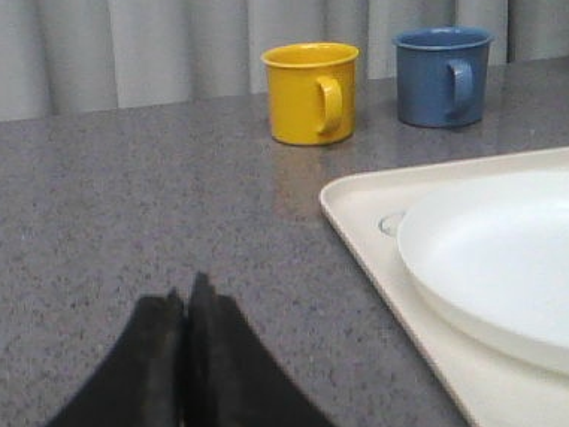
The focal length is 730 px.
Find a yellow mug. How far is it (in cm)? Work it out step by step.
Position in the image: (309, 73)
Opposite edges: (269, 93), (354, 93)
Size in the image = 354 - 269 = 85 px
Physical size ≈ 6.7 cm
Distance = focal length · physical size / size in the image = 730 · 6.7 / 85 = 57.5 cm
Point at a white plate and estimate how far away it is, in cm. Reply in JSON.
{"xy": [541, 263], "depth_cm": 38.1}
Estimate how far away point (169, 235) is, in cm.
45.8
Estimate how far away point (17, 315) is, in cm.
38.5
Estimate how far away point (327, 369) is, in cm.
31.7
